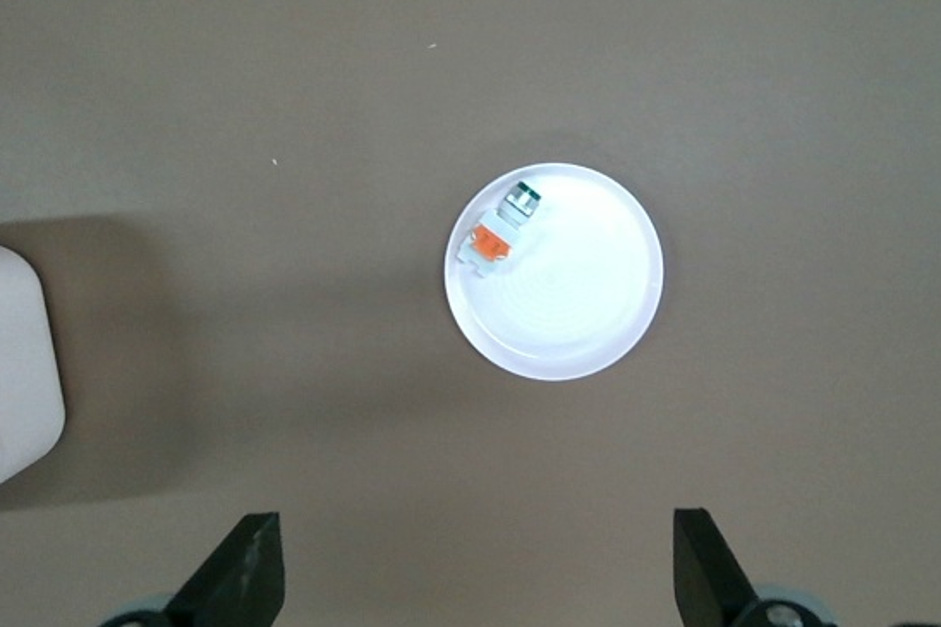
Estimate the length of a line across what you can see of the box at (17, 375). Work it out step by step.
Real size: about 18.0 cm
Endpoints: (17, 255), (17, 473)
Size in the image = 473 - 255 = 218 px
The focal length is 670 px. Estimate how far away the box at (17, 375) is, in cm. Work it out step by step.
Distance from the camera = focal length * real size / size in the image = 670 * 18.0 / 218 = 55.3 cm
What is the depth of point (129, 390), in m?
0.593
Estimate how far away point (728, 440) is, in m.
0.594
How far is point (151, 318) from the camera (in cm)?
58.6
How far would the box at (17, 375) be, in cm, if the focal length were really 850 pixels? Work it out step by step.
Distance from the camera = focal length * real size / size in the image = 850 * 18.0 / 218 = 70.2 cm
